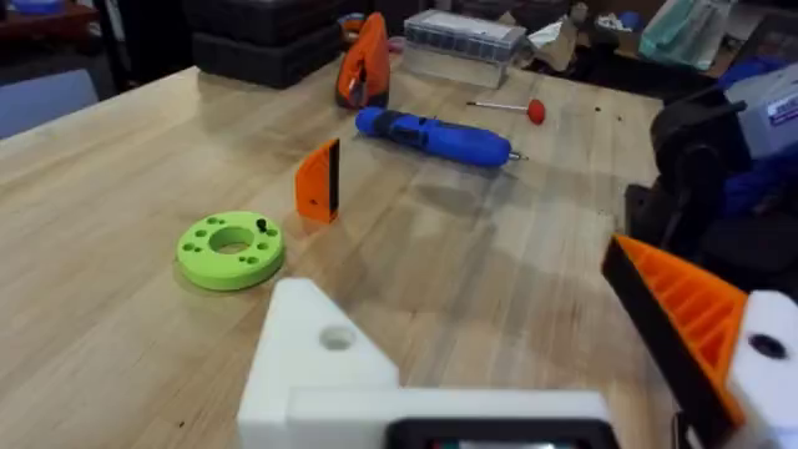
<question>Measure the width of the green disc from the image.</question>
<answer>About 3.4in.</answer>
